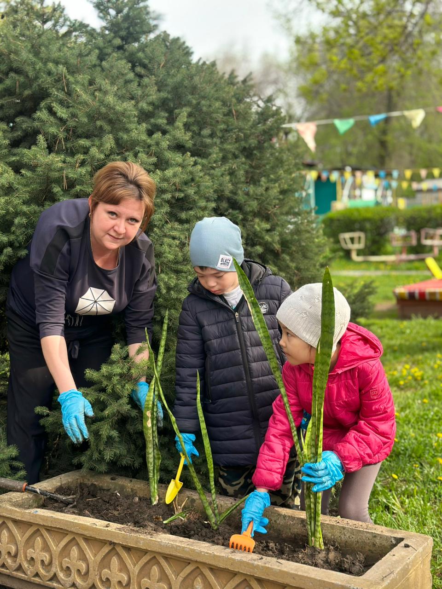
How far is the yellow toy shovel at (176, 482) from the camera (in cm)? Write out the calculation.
Edge pixels: (184, 457), (165, 503)
Real span ≈ 20.7 cm
Span in pixels = √((184 - 165)² + (503 - 457)²) = 50 px
Focal length ≈ 630 px
Depth = focal length × real span / span in pixels = 630 × 20.7 / 50 = 260.8 cm
